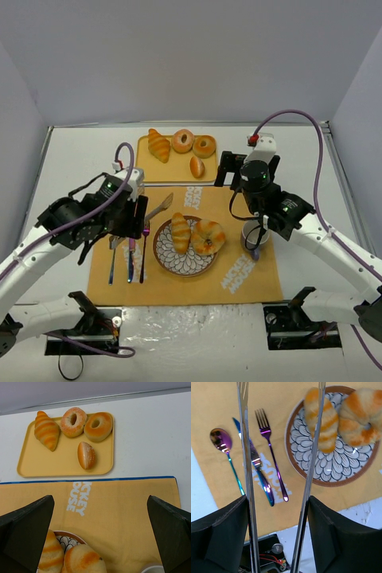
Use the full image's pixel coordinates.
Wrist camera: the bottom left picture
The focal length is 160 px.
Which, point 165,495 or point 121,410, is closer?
point 165,495

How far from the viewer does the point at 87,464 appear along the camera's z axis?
420 mm

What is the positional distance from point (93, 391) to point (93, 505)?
1.345 ft

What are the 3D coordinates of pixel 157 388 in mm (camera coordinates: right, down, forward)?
(210, -305, 524)

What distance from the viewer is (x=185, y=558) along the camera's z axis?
80 mm

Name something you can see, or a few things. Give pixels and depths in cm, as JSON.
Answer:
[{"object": "placemat", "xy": [132, 513], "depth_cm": 38.1}]

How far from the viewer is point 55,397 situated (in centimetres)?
59.2

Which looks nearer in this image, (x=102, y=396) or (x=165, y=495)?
(x=165, y=495)

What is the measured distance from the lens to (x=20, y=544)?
3.53 inches

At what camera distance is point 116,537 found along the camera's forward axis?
0.369 meters

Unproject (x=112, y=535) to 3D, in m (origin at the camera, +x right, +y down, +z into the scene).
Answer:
(0.040, 0.137, 0.373)

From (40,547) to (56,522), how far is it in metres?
0.309

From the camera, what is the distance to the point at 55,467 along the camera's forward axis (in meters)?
0.481

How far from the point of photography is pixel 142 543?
351 millimetres

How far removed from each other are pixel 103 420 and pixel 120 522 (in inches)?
11.58

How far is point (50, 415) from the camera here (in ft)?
1.877

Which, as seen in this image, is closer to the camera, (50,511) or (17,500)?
(50,511)

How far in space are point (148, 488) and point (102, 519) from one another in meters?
0.139
